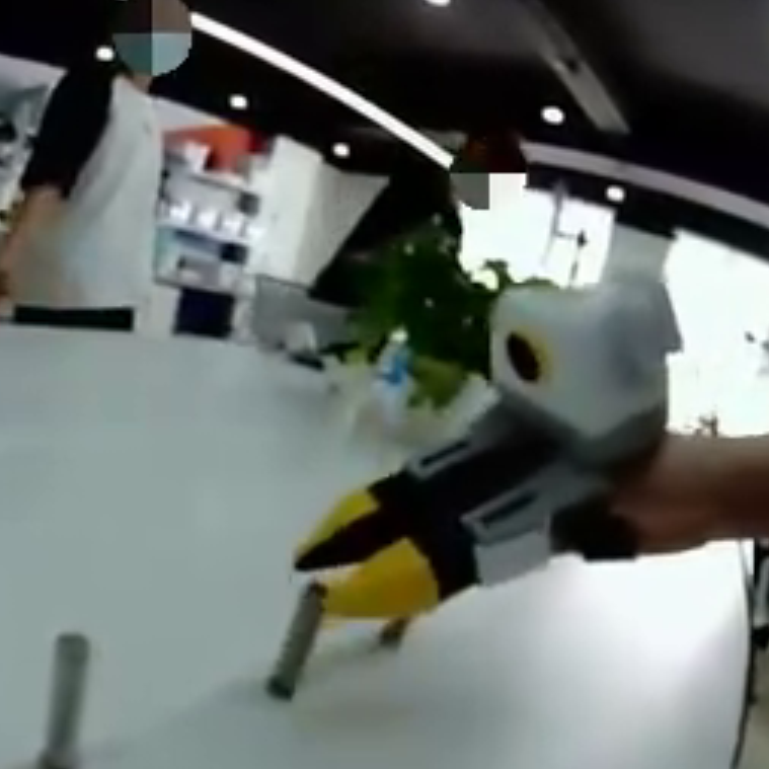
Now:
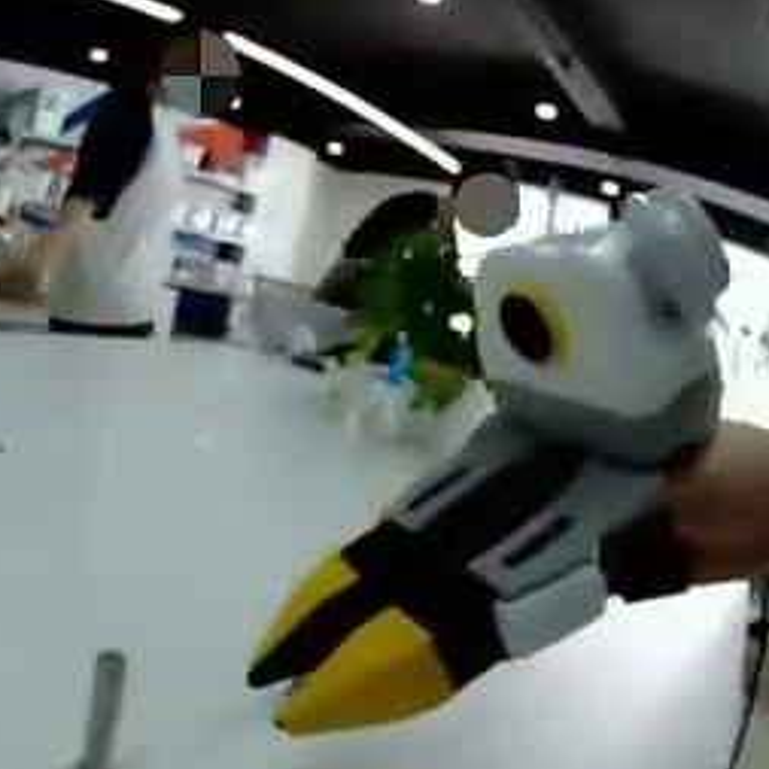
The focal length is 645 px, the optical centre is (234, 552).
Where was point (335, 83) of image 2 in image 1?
[342, 85]
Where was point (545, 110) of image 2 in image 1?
[551, 114]
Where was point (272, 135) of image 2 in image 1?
[278, 136]
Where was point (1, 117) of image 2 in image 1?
[6, 113]
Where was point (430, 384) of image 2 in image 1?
[428, 381]
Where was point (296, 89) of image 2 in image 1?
[303, 90]
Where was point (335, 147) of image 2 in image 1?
[341, 149]
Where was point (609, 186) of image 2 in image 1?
[614, 192]
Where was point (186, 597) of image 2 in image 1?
[169, 587]
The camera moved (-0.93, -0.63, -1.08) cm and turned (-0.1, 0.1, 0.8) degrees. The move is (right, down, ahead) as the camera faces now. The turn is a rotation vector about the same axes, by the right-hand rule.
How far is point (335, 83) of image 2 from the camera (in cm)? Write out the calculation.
Same point in image 1: (342, 85)
Lens distortion: too large to triangulate
Estimated depth ≈ 427.8 cm
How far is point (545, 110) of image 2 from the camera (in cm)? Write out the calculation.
Same point in image 1: (551, 114)
Lens distortion: too large to triangulate
Estimated depth ≈ 363.1 cm
